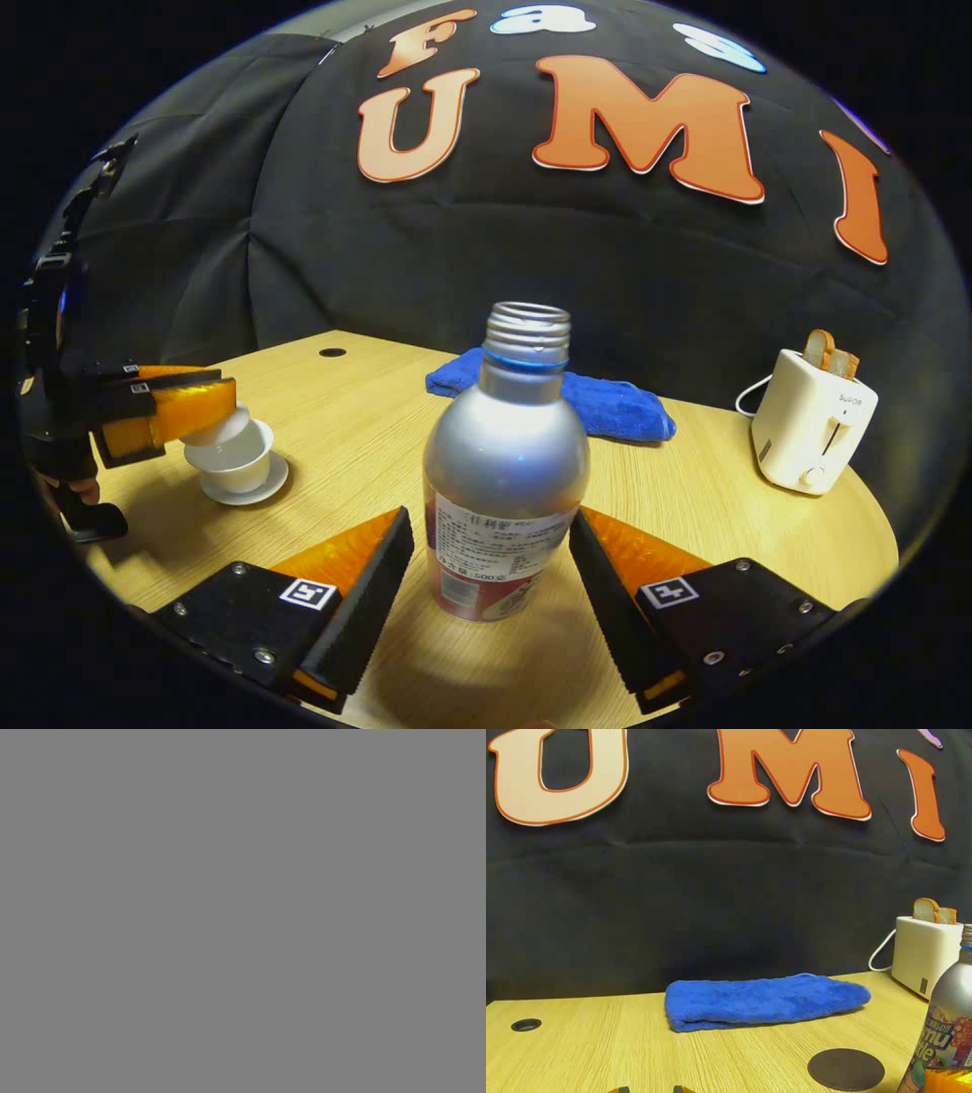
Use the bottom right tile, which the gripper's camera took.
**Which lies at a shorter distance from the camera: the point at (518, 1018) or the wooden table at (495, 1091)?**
The wooden table at (495, 1091) is closer to the camera.

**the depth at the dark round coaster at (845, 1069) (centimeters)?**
I'd estimate 29.5 cm.

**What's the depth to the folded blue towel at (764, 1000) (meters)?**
Somewhere near 0.485 m.

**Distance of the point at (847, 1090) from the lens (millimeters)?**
The depth is 252 mm.

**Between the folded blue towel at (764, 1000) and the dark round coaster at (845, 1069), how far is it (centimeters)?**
Roughly 21.2 cm in a straight line.

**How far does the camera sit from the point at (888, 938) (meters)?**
Roughly 0.675 m.

